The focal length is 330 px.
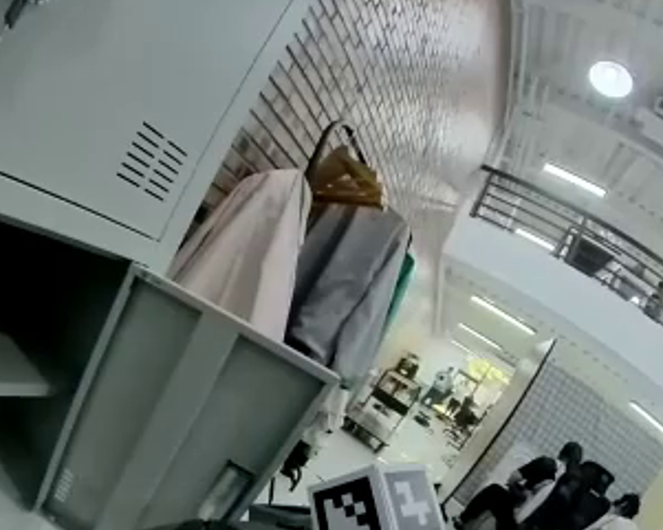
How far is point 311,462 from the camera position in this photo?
224.8 cm

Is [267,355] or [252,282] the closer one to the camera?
[267,355]

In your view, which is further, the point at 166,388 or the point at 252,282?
the point at 252,282

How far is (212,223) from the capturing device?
2.561 feet

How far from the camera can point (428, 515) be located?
217mm

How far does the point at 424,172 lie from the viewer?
8.907ft

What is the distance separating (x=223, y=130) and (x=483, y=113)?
14.477ft

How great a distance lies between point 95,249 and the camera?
278mm

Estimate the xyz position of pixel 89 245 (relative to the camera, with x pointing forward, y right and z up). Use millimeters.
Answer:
(266, -225, 31)

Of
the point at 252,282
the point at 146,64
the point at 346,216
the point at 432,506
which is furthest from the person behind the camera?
the point at 346,216

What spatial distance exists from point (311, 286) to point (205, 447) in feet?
2.641

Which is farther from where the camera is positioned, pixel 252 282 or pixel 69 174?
pixel 252 282

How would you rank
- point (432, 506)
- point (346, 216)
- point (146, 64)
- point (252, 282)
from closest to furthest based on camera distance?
point (432, 506), point (146, 64), point (252, 282), point (346, 216)

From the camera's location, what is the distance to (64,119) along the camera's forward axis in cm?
21.2

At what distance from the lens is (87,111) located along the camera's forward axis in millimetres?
227

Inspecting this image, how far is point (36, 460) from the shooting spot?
33.3 centimetres

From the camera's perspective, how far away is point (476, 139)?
4148mm

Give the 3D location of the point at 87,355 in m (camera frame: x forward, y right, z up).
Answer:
(0.341, -0.313, -0.107)

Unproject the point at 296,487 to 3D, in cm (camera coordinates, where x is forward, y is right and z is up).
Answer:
(170.5, -13.2, -130.3)

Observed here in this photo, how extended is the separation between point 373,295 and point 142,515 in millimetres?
866

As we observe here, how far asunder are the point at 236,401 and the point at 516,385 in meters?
4.098

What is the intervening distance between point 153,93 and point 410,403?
4.664 meters

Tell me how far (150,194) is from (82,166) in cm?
8.1
